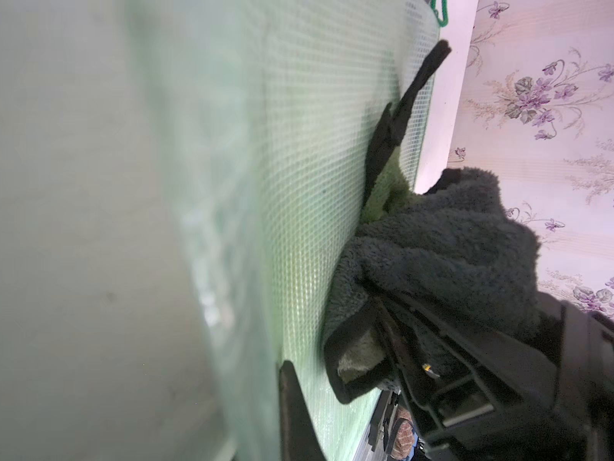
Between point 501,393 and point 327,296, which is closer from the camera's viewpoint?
point 501,393

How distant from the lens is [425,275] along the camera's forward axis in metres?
0.125

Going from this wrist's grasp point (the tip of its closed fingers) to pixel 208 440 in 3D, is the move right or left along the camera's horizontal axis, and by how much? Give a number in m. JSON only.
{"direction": "left", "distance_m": 0.019}

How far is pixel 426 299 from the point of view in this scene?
0.426ft

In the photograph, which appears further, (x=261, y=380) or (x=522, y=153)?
(x=522, y=153)

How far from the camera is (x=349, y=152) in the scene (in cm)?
11.7

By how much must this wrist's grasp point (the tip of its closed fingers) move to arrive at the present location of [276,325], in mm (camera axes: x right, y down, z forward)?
(-2, -16, 0)

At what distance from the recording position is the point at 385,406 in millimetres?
374

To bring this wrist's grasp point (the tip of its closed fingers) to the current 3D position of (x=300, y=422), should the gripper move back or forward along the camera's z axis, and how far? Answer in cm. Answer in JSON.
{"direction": "back", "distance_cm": 2.9}

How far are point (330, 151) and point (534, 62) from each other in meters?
0.578

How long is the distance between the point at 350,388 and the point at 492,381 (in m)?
0.072

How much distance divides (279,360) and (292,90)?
8.8 cm

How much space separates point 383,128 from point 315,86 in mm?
74

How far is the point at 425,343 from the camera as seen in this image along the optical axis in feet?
0.457

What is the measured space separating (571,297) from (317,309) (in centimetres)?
69.5

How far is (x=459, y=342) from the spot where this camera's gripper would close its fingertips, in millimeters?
77

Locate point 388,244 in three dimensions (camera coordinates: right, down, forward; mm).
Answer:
(42, 7, 141)

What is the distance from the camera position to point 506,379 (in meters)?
0.104

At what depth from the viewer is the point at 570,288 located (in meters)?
0.574

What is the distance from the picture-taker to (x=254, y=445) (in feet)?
0.195

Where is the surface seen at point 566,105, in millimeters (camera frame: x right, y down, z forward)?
(430, -196, 474)

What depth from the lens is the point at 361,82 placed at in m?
0.105

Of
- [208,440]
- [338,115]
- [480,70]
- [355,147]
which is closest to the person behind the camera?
[208,440]

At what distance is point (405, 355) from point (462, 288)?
0.168ft

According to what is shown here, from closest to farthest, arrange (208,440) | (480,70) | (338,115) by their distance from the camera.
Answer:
(208,440) → (338,115) → (480,70)

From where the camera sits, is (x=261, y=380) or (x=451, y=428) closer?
(x=261, y=380)

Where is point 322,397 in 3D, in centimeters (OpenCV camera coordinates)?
(0.9, 9.5, 15.9)
